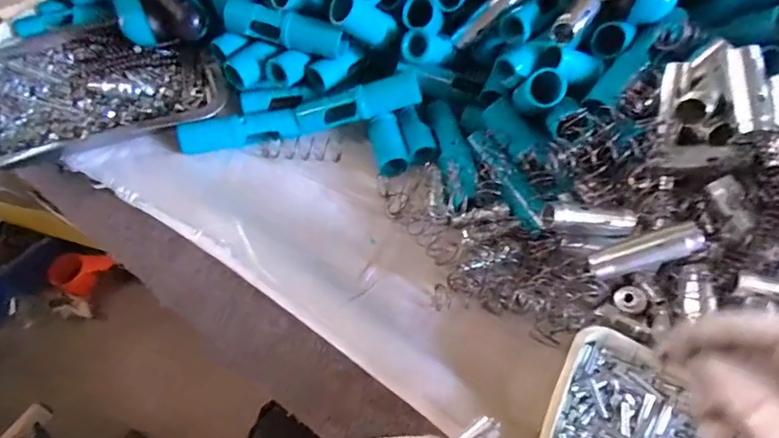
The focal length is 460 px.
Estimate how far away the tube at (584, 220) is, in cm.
35.9
